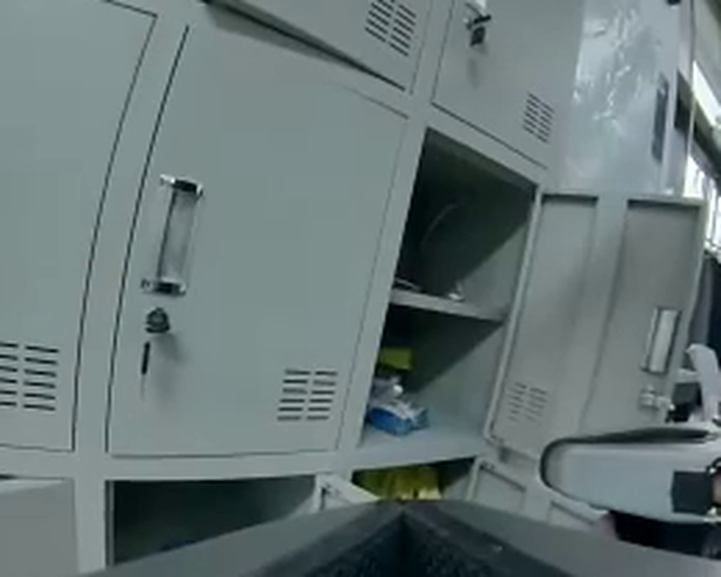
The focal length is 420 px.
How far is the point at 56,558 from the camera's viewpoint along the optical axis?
34.3 centimetres

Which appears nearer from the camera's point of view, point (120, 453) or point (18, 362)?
point (18, 362)

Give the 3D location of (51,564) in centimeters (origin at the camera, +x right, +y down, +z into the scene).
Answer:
(-33.1, 28.4, 33.9)

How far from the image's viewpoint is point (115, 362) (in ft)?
1.21

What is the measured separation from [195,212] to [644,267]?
573 mm

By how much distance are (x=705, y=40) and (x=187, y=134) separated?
5195 millimetres

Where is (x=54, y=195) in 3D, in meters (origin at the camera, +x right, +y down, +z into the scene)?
(-0.270, -0.083, 0.325)

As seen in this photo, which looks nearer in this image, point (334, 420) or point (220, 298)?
point (220, 298)

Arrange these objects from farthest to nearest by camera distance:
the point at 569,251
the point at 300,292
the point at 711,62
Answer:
the point at 711,62, the point at 569,251, the point at 300,292

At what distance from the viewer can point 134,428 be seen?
14.99 inches

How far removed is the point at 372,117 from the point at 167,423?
0.40 meters

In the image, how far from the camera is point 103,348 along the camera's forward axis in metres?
0.36

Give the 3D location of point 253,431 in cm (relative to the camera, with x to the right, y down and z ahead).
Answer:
(-12.0, 15.8, 44.6)

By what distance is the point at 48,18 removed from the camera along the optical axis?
29.5 centimetres

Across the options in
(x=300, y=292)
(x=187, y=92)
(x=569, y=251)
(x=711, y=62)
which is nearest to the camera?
(x=187, y=92)

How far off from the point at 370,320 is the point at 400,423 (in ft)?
0.64

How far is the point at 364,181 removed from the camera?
47.5 centimetres

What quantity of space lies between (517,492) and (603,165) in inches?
27.85

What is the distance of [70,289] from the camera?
34.2cm

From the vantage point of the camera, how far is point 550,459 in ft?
0.62

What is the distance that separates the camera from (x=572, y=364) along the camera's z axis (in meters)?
0.57

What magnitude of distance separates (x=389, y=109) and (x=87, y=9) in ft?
1.09

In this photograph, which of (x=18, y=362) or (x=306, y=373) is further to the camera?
(x=306, y=373)
